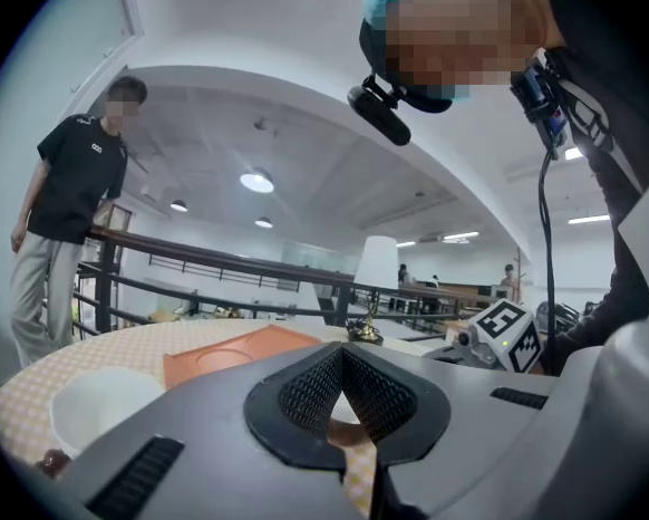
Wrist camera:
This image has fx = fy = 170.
What's the camera depth reading for the spot at (423, 165)?
=> 4.2 feet.
camera to the spot at (432, 130) distance pls
=> 4.0 feet.
What is the depth separation between the spot at (346, 288) and the spot at (429, 147), the farther of the two?
=> 0.6 feet.
How much greater is the camera distance to the spot at (474, 181) than to the spot at (474, 325)?
=> 4.2 feet.
Please tell me the depth of the spot at (230, 290) as seen from the camera.
=> 16.9 feet.
Quick check: how far is the spot at (423, 165) from the spot at (230, 290)?
=> 19.2 feet.
